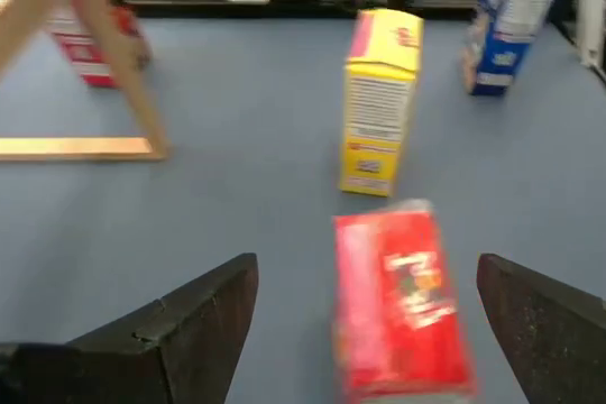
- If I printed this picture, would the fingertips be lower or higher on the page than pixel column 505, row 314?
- higher
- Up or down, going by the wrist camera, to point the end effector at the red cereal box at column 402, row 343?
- down
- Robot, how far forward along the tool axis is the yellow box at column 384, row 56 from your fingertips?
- 13.7 centimetres
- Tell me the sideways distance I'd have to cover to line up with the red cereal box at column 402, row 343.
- 1.2 centimetres right
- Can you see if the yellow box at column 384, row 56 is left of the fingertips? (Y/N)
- N
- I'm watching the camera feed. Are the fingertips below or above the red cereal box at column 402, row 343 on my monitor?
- above
